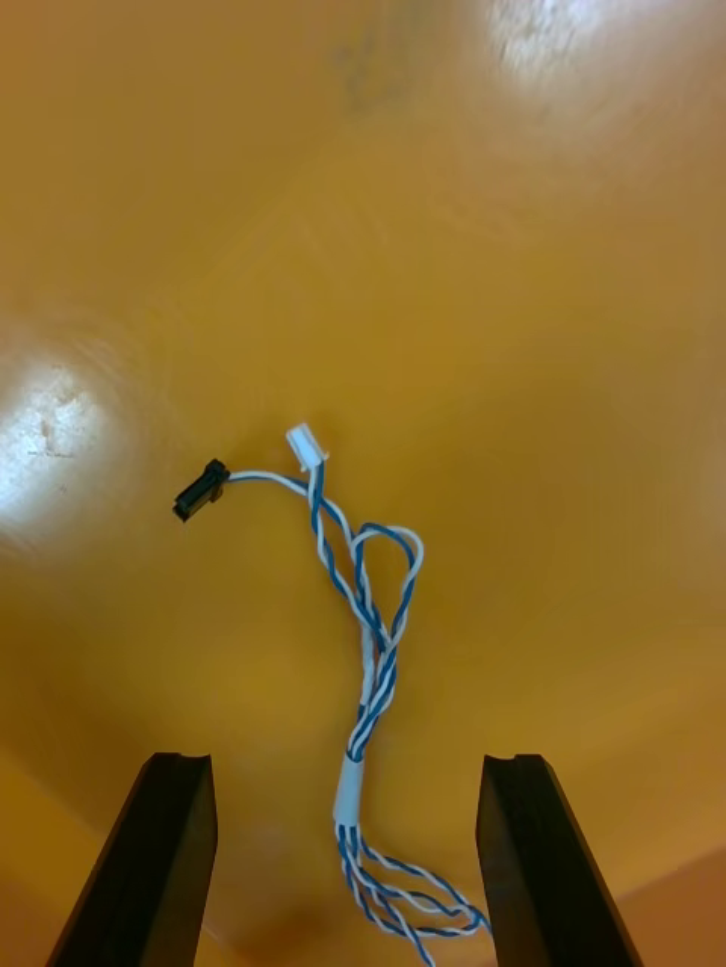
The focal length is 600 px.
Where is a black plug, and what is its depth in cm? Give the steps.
Location: (200, 490)
Endpoints: (178, 518), (226, 467)
Span in the image = sqrt((226 - 178)^2 + (518 - 467)^2) = 70 px
Physical span ≈ 1.4 cm
Depth = focal length * physical span / span in the image = 600 * 1.4 / 70 = 12.0 cm
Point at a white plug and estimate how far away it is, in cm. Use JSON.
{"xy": [306, 444], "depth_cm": 11.5}
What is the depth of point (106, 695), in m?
0.141
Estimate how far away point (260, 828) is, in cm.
15.5
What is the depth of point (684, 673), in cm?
14.1
